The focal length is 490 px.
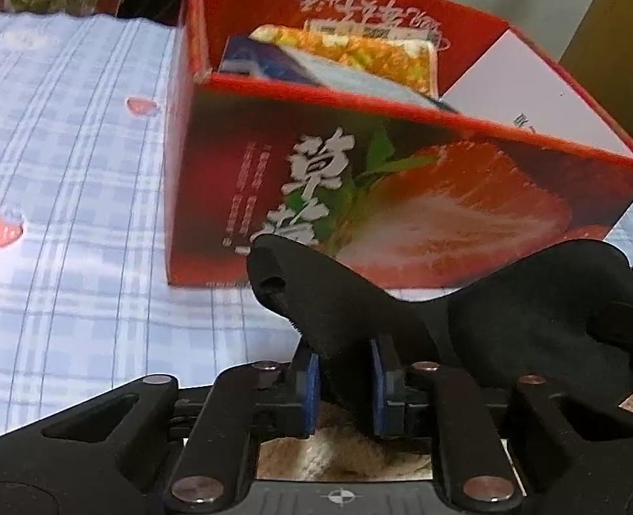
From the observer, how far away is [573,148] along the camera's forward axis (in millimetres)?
246

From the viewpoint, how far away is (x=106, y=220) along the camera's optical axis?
0.922 ft

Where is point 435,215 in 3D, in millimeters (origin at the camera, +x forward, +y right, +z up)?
(263, 65, 23)

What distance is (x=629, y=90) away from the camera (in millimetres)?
707

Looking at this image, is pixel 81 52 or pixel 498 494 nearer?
pixel 498 494

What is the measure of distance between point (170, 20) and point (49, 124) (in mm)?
855

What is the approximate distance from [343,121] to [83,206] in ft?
0.583

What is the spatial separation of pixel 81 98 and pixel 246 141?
23.4cm

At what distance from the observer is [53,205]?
0.903 ft

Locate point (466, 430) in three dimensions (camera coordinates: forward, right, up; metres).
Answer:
(0.077, 0.025, -0.029)

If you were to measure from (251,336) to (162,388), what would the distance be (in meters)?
0.166

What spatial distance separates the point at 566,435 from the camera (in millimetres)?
70

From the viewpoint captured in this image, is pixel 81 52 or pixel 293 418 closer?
pixel 293 418

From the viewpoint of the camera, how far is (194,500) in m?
0.060

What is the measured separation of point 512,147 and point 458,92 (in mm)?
247

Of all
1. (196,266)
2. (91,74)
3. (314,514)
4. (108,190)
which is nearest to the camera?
(314,514)

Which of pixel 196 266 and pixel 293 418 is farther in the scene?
pixel 196 266

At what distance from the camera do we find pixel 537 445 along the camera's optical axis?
76 mm

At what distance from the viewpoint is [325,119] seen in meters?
0.201

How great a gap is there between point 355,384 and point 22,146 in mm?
293

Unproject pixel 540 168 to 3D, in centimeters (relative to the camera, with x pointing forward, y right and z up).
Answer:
(25.1, 12.4, 4.8)

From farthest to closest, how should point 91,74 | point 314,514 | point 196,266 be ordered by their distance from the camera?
point 91,74 → point 196,266 → point 314,514

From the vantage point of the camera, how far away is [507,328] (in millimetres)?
214
